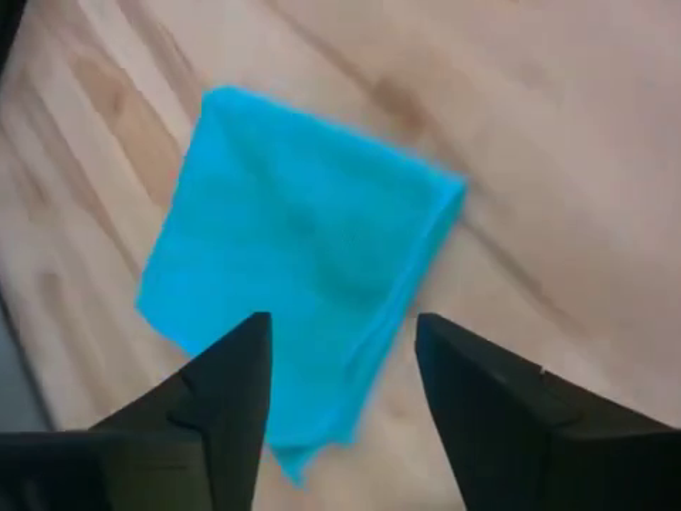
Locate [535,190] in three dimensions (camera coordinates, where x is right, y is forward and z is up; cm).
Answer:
(7.0, 17.1, 2.3)

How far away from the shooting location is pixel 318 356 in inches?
8.63

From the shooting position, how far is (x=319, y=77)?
0.723ft

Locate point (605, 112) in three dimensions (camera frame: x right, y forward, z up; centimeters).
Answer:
(8.8, 15.9, 4.8)

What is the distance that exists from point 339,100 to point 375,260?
0.077 metres

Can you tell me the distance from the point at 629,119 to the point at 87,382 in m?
0.377

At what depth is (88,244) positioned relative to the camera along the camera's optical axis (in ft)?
1.115

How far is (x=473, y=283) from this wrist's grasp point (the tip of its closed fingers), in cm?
8.9

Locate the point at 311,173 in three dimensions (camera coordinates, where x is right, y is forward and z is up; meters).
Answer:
(-0.014, 0.214, 0.038)

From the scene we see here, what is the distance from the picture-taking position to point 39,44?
0.376 meters

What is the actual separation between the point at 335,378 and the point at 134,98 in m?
0.231

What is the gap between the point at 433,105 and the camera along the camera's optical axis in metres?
0.191

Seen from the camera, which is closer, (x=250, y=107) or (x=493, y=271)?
(x=493, y=271)

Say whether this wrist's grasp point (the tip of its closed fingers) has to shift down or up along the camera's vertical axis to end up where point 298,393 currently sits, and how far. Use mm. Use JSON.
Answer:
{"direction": "down", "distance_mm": 50}

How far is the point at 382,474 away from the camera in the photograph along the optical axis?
0.686 feet

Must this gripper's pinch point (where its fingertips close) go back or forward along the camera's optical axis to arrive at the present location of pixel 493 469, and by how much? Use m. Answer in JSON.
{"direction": "back", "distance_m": 0.034}

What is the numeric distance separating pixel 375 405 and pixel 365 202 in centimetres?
9.1

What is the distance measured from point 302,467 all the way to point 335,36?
211 mm

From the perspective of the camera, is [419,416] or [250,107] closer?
[419,416]

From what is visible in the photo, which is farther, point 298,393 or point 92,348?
point 92,348

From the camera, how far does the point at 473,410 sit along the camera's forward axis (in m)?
0.081

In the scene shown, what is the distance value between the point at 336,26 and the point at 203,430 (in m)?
0.204

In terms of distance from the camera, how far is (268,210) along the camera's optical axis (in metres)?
0.233

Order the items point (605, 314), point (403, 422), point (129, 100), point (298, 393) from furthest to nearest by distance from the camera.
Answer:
point (129, 100), point (298, 393), point (403, 422), point (605, 314)

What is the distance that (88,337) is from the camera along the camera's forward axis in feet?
1.129

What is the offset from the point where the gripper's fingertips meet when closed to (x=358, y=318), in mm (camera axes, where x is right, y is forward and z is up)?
(4, 97, -10)

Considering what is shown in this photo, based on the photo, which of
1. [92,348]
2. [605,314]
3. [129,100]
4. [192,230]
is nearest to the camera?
[605,314]
